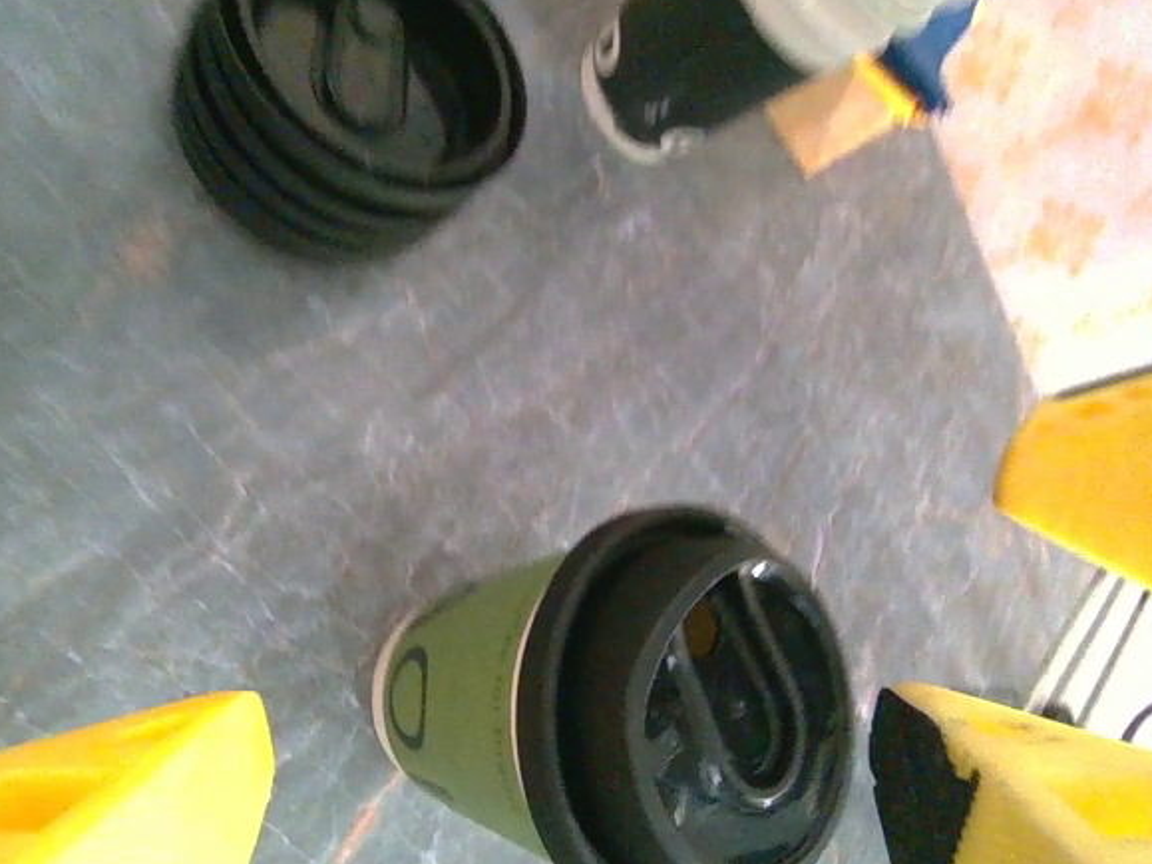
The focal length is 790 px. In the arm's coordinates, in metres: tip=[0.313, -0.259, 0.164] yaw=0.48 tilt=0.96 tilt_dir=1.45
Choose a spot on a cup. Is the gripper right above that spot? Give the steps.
Cup: pixel (629, 703)
Going straight down, the gripper lands at: (215, 696)
Gap right in the image: about 0.039 m
Gap up in the image: about 0.000 m
Image right, in the arm's axes = (cos(yaw), sin(yaw)) = (cos(0.48), sin(0.48)) = (0.887, 0.462)
Image up, in the arm's axes = (-sin(yaw), cos(yaw)) = (-0.462, 0.887)
Move = gap right * image right + gap up * image up = 0.039 * (0.887, 0.462) + 0.000 * (-0.462, 0.887) = (0.035, 0.018) m
Goal = tip + move = (0.313, -0.259) + (0.035, 0.018) = (0.348, -0.241) m
Distance to move = sqrt(0.035^2 + 0.018^2) = 0.039 m
Lined up (within 0.02 m)? 0.039 >= 0.02, so no
